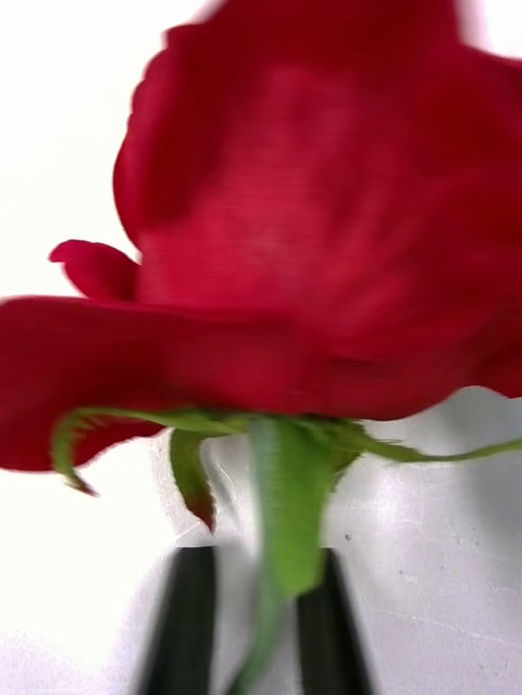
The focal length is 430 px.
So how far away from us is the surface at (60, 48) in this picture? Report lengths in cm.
Somewhere near 12 centimeters.
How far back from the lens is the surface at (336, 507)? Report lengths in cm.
Looks like 11 centimeters.
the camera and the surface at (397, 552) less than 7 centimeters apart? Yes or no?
No
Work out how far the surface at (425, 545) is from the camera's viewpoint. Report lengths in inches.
The surface at (425, 545) sits about 4 inches away.
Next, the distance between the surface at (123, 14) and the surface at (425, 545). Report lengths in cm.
My estimate is 17 centimeters.
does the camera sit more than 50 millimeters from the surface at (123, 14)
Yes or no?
Yes
